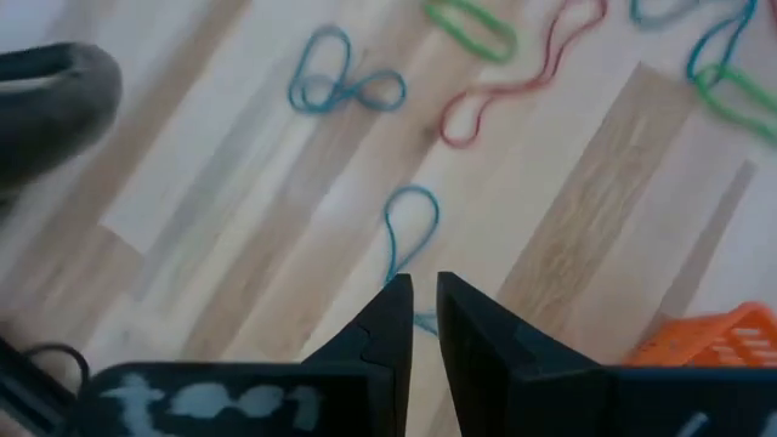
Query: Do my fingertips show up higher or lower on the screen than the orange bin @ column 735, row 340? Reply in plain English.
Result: In the image, the fingertips appear higher than the orange bin @ column 735, row 340.
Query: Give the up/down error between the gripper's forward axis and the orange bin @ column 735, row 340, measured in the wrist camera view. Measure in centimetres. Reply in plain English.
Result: The orange bin is 7.8 centimeters down.
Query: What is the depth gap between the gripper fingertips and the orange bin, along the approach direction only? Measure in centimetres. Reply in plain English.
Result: Roughly 8.3 centimeters ahead of the tips.
